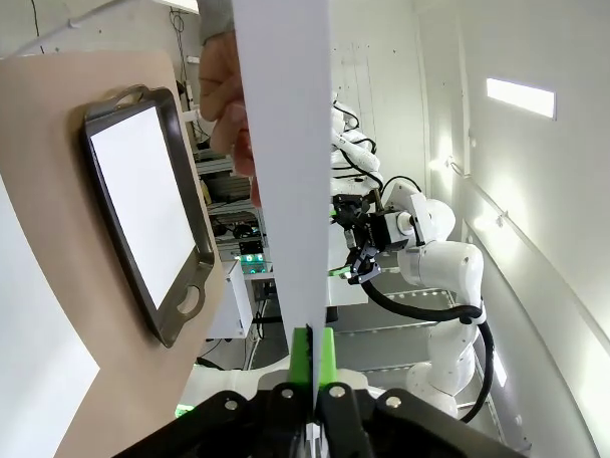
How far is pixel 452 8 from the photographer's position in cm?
314.7

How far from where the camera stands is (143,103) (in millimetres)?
559

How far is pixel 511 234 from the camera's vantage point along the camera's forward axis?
2877 mm

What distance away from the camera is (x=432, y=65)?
13.265 feet

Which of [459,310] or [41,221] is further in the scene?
[459,310]

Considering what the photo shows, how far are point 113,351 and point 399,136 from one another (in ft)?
15.441

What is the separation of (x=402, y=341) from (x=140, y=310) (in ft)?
13.862

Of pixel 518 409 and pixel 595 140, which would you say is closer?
pixel 595 140

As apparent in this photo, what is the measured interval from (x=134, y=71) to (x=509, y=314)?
347.8 centimetres

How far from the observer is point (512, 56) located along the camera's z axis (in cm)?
238.2

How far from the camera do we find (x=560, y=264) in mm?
2188

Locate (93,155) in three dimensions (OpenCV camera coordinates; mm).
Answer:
(-268, -95, 401)

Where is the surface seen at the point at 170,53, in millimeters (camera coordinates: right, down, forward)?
(-1047, -1368, 2469)

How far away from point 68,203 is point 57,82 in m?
0.155

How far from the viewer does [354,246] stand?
625 millimetres

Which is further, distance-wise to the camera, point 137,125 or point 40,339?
point 137,125

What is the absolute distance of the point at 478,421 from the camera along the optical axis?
3033 mm
